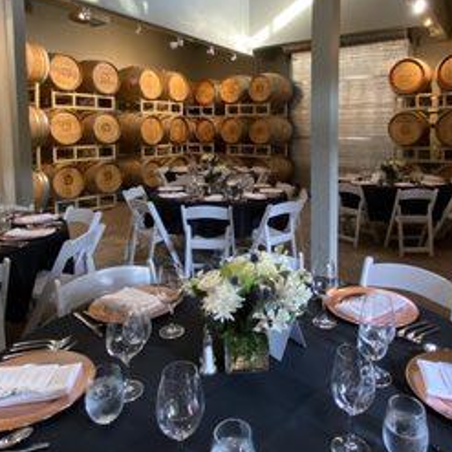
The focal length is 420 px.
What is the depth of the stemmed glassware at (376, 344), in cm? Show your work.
Edge pixels: (381, 290), (378, 387)
Real span ≈ 31.5 cm
Apparent span = √((381 − 378)² + (387 − 290)²) = 97 px
Distance = focal length × real span ÷ apparent span = 420 × 31.5 ÷ 97 = 136.4 cm
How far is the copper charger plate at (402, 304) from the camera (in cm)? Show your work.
Edge pixels: (323, 301), (419, 312)
Real span ≈ 39.7 cm
Apparent span = √((419 − 323)² + (312 − 301)²) = 97 px
Distance = focal length × real span ÷ apparent span = 420 × 39.7 ÷ 97 = 171.9 cm
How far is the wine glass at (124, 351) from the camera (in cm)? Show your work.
Edge pixels: (136, 312), (125, 402)
Real span ≈ 29.0 cm
Apparent span = √((136 − 125)² + (402 − 312)²) = 91 px
Distance = focal length × real span ÷ apparent span = 420 × 29.0 ÷ 91 = 133.8 cm
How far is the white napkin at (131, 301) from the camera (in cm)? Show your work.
Edge pixels: (90, 304), (164, 305)
Real span ≈ 30.3 cm
Apparent span = √((164 − 90)² + (305 − 304)²) = 74 px
Distance = focal length × real span ÷ apparent span = 420 × 30.3 ÷ 74 = 172.0 cm
